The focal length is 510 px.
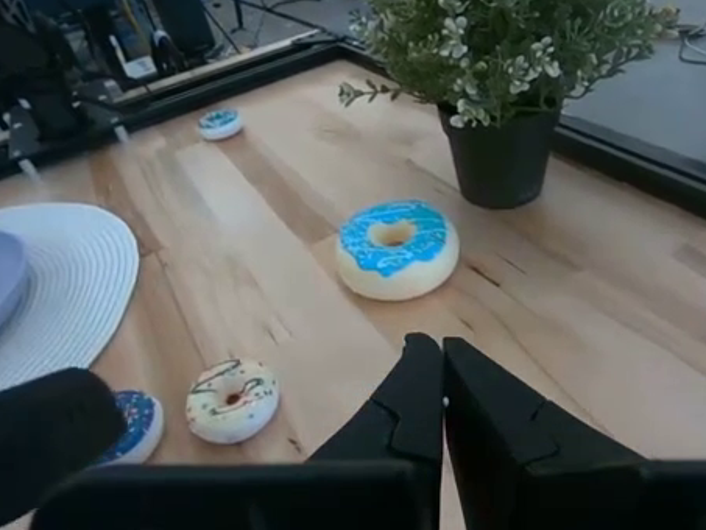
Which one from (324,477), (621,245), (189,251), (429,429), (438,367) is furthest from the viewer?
(189,251)

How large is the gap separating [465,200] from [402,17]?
146mm

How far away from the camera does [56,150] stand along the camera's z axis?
603 millimetres

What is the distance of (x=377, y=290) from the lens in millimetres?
311

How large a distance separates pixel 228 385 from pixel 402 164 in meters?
0.262

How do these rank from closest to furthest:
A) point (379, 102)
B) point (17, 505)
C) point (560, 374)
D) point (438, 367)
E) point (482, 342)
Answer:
point (438, 367), point (17, 505), point (560, 374), point (482, 342), point (379, 102)

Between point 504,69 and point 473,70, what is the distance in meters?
0.017

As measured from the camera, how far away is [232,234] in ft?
1.372

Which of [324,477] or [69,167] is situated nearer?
[324,477]

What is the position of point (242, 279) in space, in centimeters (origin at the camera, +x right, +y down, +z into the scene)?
(-7.8, 1.1, 37.0)

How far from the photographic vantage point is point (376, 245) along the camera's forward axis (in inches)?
12.71

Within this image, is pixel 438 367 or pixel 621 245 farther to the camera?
pixel 621 245

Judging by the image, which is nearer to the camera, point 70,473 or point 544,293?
point 70,473

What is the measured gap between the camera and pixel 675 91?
2223 millimetres

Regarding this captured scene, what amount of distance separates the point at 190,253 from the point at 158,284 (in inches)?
1.49

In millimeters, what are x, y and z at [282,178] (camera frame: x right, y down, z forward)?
(-64, -80, 476)

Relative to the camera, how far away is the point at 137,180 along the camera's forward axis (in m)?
0.531

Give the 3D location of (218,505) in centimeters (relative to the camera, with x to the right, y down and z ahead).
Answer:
(-0.9, 1.7, 3.7)

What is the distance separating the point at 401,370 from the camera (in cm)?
8.7

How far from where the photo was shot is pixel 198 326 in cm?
34.0

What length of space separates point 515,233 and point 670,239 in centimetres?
9.9

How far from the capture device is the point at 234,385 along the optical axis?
27.1 cm

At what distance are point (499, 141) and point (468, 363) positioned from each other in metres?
0.272
